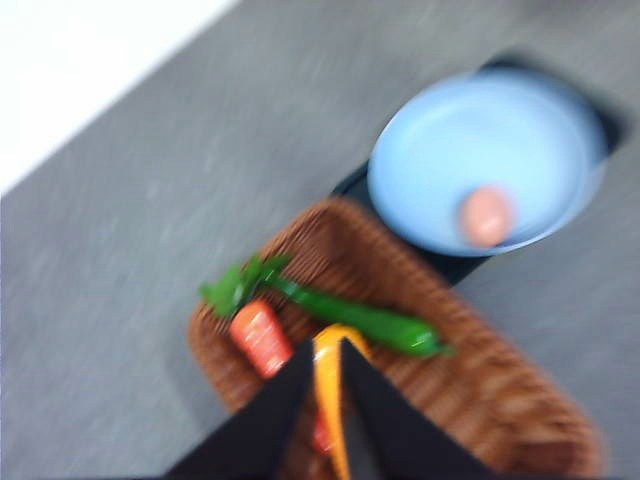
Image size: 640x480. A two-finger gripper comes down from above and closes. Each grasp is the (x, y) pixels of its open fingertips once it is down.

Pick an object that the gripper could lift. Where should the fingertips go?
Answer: [[460, 267], [477, 185]]

